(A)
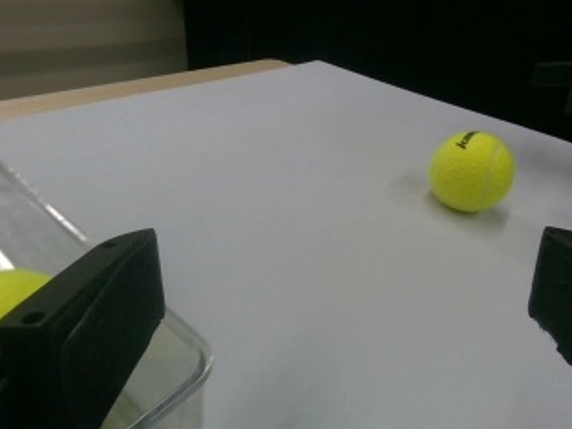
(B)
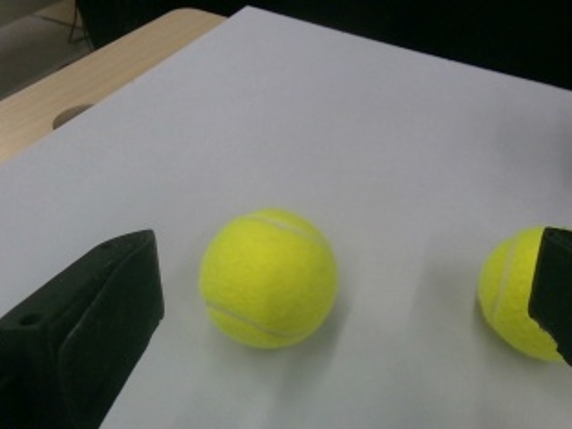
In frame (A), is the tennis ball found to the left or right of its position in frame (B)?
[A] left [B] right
B
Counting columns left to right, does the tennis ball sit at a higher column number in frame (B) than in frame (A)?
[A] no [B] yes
A
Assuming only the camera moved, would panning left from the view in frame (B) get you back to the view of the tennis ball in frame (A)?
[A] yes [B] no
A
